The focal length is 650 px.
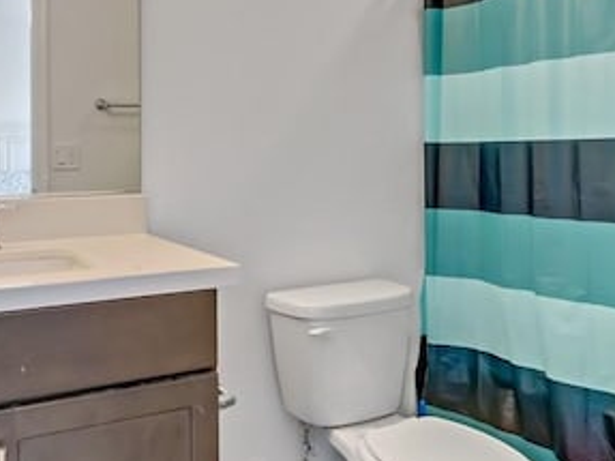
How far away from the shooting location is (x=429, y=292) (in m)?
2.15

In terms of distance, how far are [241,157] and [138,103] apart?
329mm

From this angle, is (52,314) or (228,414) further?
(228,414)

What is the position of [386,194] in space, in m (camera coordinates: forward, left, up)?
(2.10, -0.24, 0.12)

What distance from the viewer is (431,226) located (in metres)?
2.13

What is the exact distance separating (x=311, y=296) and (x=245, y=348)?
0.82 feet

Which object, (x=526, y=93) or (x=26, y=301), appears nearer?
(x=26, y=301)

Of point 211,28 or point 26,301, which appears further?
point 211,28

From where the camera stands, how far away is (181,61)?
168 cm

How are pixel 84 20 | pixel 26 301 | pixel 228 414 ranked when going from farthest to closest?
pixel 228 414, pixel 84 20, pixel 26 301

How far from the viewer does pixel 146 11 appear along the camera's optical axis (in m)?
1.62

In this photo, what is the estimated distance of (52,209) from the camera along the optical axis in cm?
156

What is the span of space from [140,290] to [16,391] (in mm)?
268

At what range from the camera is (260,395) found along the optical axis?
6.29 feet

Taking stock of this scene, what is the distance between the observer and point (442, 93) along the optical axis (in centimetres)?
206

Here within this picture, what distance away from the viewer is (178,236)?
68.4 inches

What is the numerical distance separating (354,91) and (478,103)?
36 centimetres

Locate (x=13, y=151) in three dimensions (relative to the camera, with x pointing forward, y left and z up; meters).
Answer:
(1.54, 0.74, 0.20)

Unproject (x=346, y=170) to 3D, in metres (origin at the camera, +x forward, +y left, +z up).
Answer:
(2.00, -0.11, 0.19)

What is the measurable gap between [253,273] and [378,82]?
716 mm

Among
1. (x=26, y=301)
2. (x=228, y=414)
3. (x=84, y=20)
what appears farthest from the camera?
(x=228, y=414)

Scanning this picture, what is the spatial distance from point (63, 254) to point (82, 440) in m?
0.45

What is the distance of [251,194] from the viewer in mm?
1833
